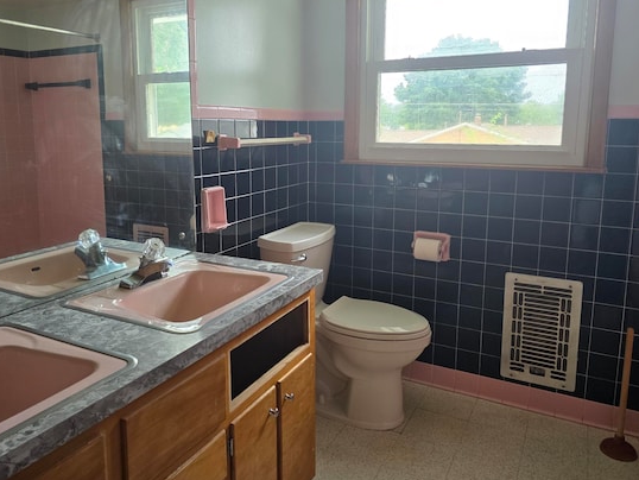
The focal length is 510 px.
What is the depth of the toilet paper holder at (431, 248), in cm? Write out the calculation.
Edges: (411, 246), (450, 246)
Actual span ≈ 18.6 cm
Apparent span = 450 - 411 = 39 px
Depth = focal length * actual span / apparent span = 510 * 18.6 / 39 = 243.2 cm
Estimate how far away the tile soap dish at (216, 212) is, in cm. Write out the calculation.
Edges: (210, 186), (215, 232)
Actual span ≈ 18.1 cm
Apparent span = sqrt((215 - 210)^2 + (232 - 186)^2) = 46 px
Depth = focal length * actual span / apparent span = 510 * 18.1 / 46 = 200.7 cm
